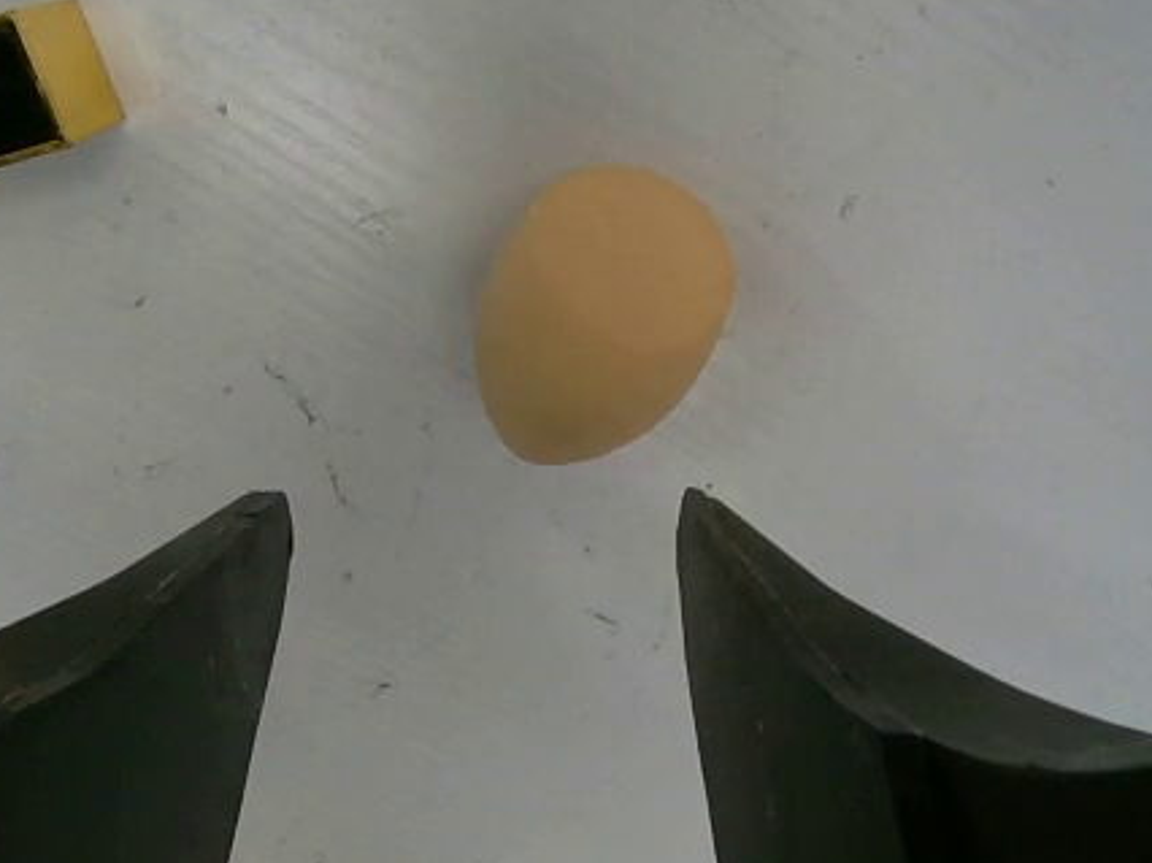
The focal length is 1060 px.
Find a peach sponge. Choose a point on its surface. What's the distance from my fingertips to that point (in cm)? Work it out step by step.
Where the fingertips would meet: pixel (480, 512), depth ~ 14.9 cm
Peach sponge: pixel (601, 309), depth ~ 17.1 cm
Ahead = object depth - fingertip depth = 17.1 - 14.9 = 2.2 cm
Right of the fingertips ~ 1.9 cm
Down from the fingertips ~ -3.0 cm
Distance = sqrt(ahead**2 + right**2 + down**2) = sqrt(2.2**2 + 1.9**2 + (-3.0)**2) = 4.2 cm
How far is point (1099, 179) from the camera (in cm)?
18.8
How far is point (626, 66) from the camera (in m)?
0.184
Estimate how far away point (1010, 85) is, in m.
0.182
